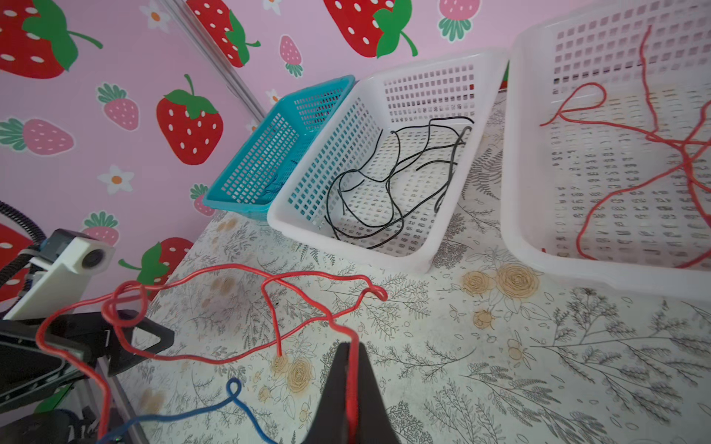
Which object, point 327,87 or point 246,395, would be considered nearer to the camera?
point 246,395

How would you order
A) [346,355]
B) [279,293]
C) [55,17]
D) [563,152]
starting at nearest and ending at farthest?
[346,355]
[563,152]
[279,293]
[55,17]

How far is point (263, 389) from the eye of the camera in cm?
34.1

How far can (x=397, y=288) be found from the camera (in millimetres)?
332

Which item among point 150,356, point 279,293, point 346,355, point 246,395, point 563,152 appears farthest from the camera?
point 279,293

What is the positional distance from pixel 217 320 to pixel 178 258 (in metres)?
0.349

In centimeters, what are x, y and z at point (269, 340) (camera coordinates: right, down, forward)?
(-12.6, 17.9, 38.1)

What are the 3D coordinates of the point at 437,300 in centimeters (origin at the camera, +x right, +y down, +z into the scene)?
(10.4, 9.5, 30.0)

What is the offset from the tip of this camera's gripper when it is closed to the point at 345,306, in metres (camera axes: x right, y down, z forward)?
(-0.007, 0.070, 0.259)

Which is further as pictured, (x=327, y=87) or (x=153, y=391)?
(x=327, y=87)

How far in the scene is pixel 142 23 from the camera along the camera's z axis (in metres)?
0.601

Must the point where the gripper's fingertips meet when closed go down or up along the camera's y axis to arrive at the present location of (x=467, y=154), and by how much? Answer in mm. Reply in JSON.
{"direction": "up", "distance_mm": 112}

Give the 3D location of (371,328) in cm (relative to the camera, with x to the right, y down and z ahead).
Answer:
(2.6, 13.5, 31.8)

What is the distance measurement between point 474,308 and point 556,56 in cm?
34.3

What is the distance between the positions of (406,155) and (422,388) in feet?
1.119

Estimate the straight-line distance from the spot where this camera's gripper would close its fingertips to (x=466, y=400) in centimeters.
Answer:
21.4

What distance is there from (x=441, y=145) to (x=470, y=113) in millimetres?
70

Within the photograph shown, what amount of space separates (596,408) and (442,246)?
0.617ft

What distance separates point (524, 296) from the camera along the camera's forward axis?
263 millimetres

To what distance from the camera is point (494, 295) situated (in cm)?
27.5

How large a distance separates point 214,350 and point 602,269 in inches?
19.97

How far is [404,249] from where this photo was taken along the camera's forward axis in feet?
1.151

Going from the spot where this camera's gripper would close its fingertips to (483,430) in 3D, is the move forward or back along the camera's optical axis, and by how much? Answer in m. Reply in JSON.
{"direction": "forward", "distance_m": 0.126}

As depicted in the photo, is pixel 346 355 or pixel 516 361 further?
pixel 516 361

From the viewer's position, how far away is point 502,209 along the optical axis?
0.214 meters

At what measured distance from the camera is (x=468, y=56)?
1.238 feet

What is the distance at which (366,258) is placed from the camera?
25.2cm
